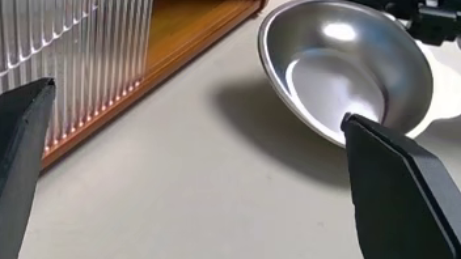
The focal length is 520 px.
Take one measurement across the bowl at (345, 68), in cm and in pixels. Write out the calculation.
Real size ≈ 13.7 cm
Opposite edges: (277, 9), (421, 133)
Size in the image = √((421 - 277)² + (133 - 9)²) = 190 px
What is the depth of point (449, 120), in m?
0.418
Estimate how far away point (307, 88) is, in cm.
39.7
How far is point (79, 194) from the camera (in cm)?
30.3
